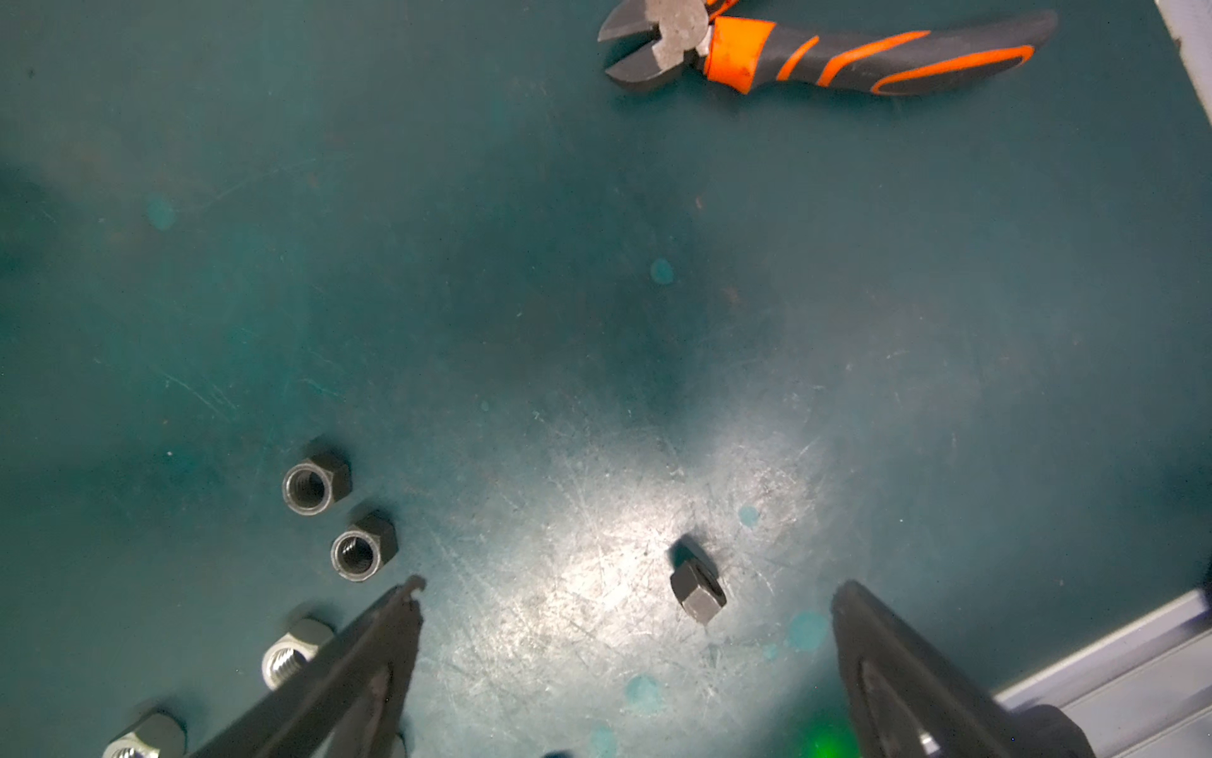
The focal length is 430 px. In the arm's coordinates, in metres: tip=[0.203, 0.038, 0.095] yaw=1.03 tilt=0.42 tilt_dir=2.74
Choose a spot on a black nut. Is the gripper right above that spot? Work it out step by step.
Black nut: at (363, 548)
Spot straight below the gripper: (632, 481)
Gap right in the image ~ -0.117 m
Gap up in the image ~ -0.029 m
Image right, in the arm's axes = (cos(yaw), sin(yaw)) = (cos(1.03), sin(1.03)) = (0.515, 0.857)
Image up, in the arm's axes = (-sin(yaw), cos(yaw)) = (-0.857, 0.515)
Move = gap right * image right + gap up * image up = -0.117 * (0.515, 0.857) + (-0.029) * (-0.857, 0.515) = (-0.035, -0.115) m
Target = tip + move = (0.203, 0.038) + (-0.035, -0.115) = (0.168, -0.077) m
Length of the move = sqrt((-0.035)**2 + (-0.115)**2) = 0.120 m
Lined up (within 0.02 m)? 0.120 >= 0.02, so no
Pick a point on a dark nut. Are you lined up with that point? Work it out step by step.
Dark nut: at (317, 482)
Spot straight below the gripper: (632, 481)
Gap right in the image ~ -0.136 m
Gap up in the image ~ -0.002 m
Image right, in the arm's axes = (cos(yaw), sin(yaw)) = (cos(1.03), sin(1.03)) = (0.515, 0.857)
Image up, in the arm's axes = (-sin(yaw), cos(yaw)) = (-0.857, 0.515)
Move = gap right * image right + gap up * image up = -0.136 * (0.515, 0.857) + (-0.002) * (-0.857, 0.515) = (-0.068, -0.118) m
Target = tip + move = (0.203, 0.038) + (-0.068, -0.118) = (0.135, -0.080) m
Length of the move = sqrt((-0.068)**2 + (-0.118)**2) = 0.136 m
Lined up (within 0.02 m)? 0.136 >= 0.02, so no
